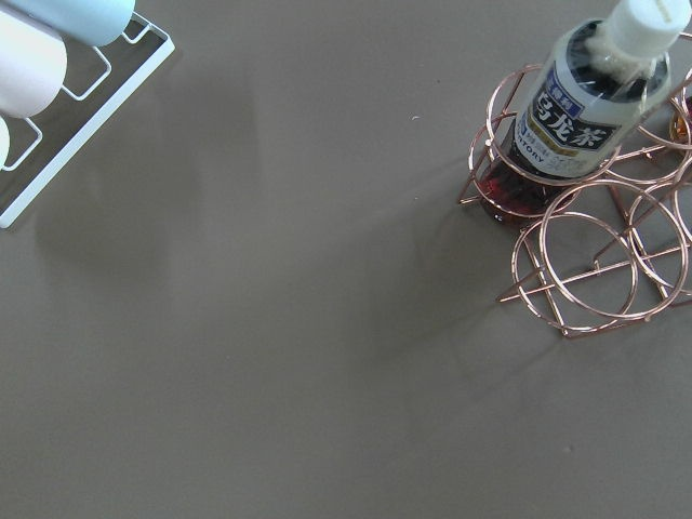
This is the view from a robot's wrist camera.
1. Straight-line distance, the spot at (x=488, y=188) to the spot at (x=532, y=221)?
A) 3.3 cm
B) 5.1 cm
B) 5.1 cm
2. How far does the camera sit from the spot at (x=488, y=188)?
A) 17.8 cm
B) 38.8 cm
B) 38.8 cm
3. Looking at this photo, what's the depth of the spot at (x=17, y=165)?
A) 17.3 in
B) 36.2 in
A) 17.3 in
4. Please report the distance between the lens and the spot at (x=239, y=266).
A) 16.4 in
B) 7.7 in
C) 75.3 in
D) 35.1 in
A) 16.4 in
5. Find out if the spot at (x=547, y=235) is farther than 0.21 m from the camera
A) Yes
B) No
A) Yes
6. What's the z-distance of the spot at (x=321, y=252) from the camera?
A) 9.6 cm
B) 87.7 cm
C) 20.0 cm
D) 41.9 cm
D) 41.9 cm
